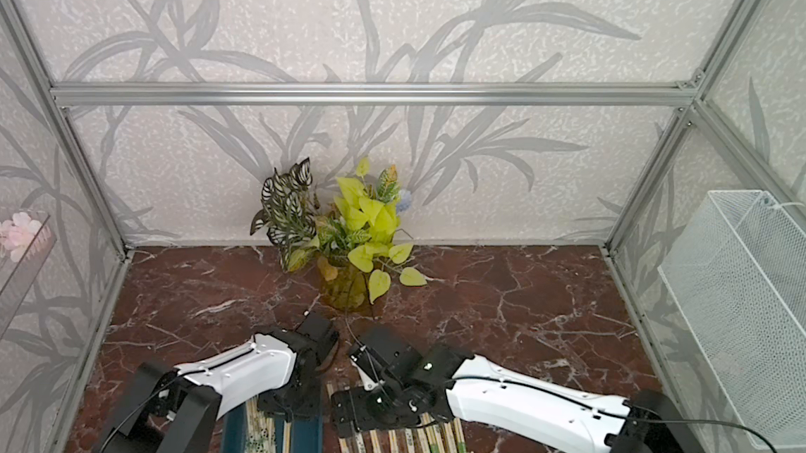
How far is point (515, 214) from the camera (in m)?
1.215
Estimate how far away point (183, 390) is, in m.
0.535
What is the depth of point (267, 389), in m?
0.659
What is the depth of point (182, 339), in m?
1.063
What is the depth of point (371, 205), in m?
0.919
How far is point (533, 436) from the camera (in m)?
0.540
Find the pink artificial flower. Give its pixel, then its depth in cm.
(22, 238), 77.0 cm
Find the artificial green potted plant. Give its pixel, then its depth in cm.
(351, 241), 92.9 cm
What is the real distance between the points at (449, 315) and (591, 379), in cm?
29.7
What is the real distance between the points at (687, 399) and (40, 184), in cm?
131.1
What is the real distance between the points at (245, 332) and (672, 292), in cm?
79.0
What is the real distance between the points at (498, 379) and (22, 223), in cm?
70.3
